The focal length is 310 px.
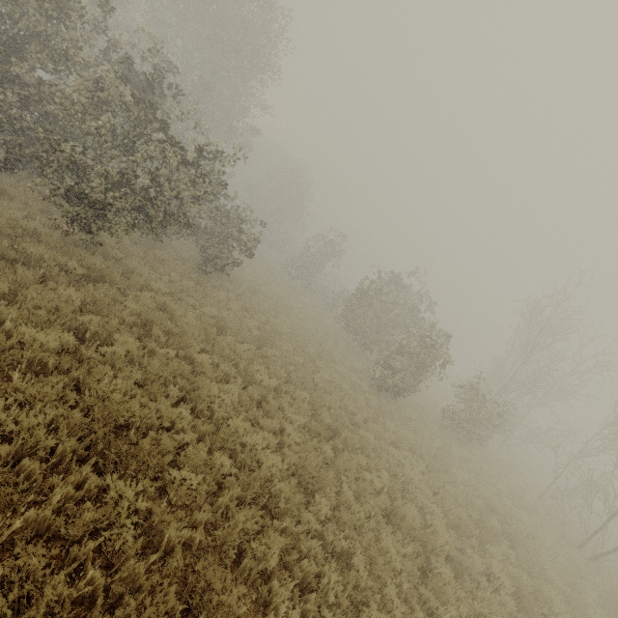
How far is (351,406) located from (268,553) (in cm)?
731

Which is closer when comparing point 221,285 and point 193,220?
point 193,220

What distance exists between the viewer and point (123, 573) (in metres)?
3.47

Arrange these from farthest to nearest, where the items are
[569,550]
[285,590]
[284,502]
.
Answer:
[569,550] → [284,502] → [285,590]

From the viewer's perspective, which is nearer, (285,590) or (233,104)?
(285,590)

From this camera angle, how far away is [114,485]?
4066 mm

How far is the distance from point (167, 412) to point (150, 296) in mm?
5720

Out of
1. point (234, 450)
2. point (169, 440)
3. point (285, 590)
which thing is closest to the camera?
point (285, 590)

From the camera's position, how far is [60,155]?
8.24m

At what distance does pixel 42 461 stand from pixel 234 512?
283 centimetres

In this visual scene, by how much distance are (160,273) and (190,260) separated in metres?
3.78

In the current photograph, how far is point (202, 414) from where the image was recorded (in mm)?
6906

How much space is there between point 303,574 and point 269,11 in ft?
85.7

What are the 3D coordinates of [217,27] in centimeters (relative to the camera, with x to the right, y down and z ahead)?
(-523, -1614, 1772)

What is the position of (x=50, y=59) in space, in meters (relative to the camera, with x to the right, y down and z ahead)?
(-7.53, -7.28, 9.01)

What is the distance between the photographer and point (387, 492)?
28.5ft

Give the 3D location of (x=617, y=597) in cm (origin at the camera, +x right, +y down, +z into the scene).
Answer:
(1094, 1022, 1096)

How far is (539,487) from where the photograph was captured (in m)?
19.5

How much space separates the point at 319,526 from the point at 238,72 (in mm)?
25153

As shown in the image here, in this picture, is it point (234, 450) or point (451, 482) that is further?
point (451, 482)

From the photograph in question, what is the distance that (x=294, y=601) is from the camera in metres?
4.42

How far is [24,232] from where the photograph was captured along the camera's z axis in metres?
8.49

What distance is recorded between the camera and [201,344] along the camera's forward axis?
896 cm
